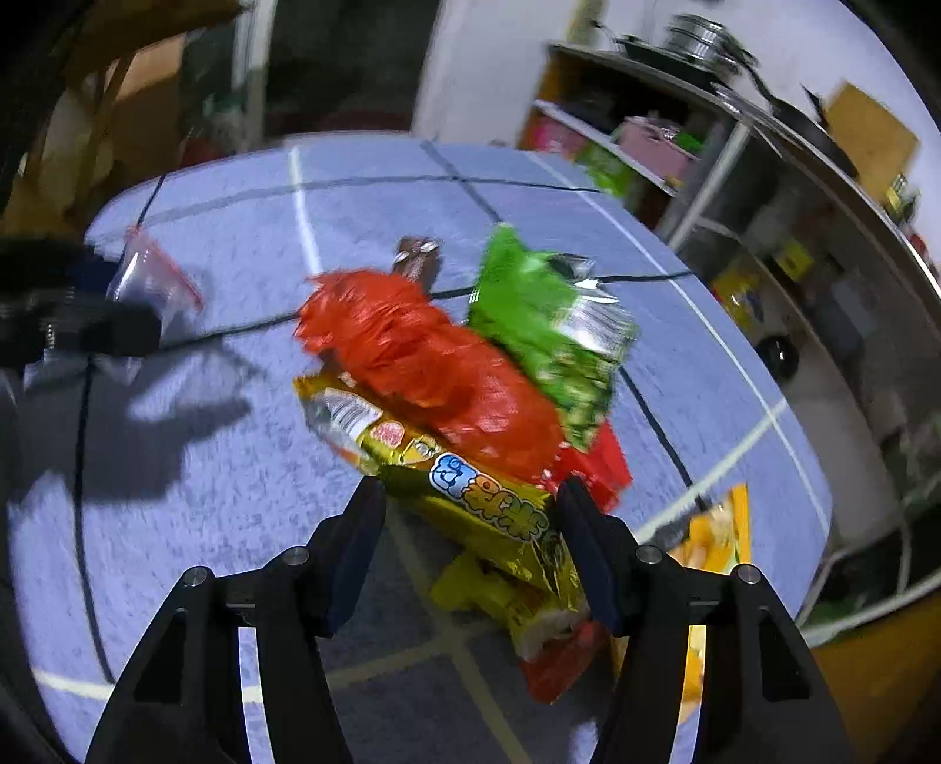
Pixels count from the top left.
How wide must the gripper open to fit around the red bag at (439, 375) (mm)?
37 mm

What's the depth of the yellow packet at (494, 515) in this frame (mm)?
103 mm

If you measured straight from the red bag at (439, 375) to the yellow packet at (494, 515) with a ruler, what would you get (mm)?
47 mm

